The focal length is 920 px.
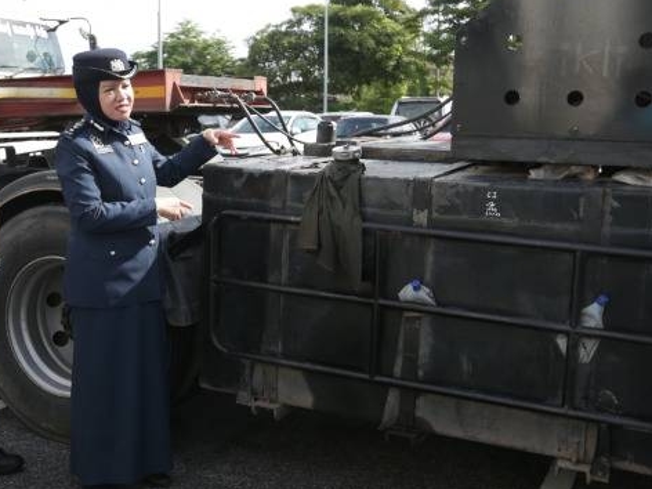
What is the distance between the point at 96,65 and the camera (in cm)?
351

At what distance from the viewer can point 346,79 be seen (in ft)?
155

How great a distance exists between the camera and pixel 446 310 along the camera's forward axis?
10.8ft

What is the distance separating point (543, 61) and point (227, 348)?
1625 mm

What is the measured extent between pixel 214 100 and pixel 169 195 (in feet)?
3.37

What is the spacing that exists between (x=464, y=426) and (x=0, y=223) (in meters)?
2.44

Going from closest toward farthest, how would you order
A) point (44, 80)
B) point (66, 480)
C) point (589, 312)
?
point (589, 312) → point (66, 480) → point (44, 80)

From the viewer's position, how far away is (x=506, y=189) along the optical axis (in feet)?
10.5

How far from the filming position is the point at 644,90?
3168mm

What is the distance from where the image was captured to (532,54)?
10.8ft

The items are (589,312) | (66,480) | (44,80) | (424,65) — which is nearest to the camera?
(589,312)

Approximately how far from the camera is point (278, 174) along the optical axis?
3615mm

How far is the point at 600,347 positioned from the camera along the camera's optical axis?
314cm

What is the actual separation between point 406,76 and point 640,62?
43810 millimetres

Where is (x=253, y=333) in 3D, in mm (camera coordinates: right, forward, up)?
(-295, 3704, -358)

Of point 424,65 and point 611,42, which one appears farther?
point 424,65

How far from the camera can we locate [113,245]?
355 cm

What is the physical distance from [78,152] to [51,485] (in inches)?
55.8

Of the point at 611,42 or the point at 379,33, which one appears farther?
the point at 379,33

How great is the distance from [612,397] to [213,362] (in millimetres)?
1572

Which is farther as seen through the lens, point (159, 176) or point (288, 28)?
point (288, 28)

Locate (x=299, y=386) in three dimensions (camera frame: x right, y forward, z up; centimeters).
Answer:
(-11, 367, -56)

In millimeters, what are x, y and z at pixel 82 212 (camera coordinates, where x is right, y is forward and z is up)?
(-938, 3456, 125)
